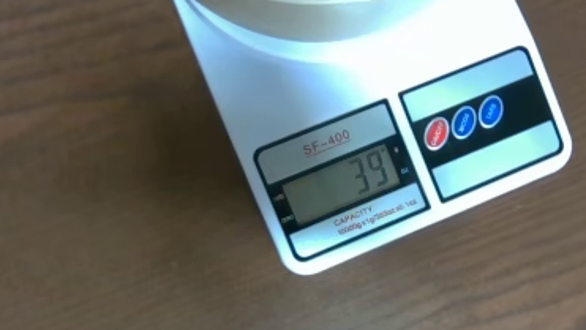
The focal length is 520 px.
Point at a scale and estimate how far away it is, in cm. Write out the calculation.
Location: (234, 68)
Edge pixels: (229, 133), (519, 12)
Size in the image = sqrt((519 - 229)**2 + (133 - 12)**2) = 314 px
Physical size ~ 14.9 cm
Depth = focal length * physical size / size in the image = 520 * 14.9 / 314 = 24.7 cm
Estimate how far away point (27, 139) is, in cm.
24.6
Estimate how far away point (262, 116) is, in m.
0.232
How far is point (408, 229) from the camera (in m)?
0.238
